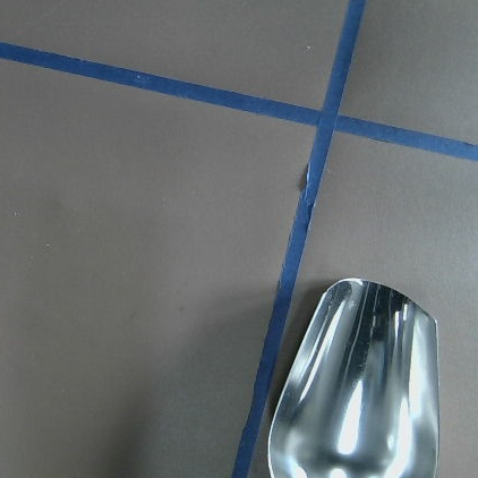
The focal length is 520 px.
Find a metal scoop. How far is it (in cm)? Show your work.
Pixel: (353, 432)
Edges: (281, 397), (437, 397)
Apparent size = 437 - 281 = 156 px
Actual size ≈ 9.3 cm
Depth = focal length · actual size / apparent size = 520 · 9.3 / 156 = 31.0 cm
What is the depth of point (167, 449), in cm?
34.6
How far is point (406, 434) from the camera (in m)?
0.310
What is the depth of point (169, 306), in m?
0.341
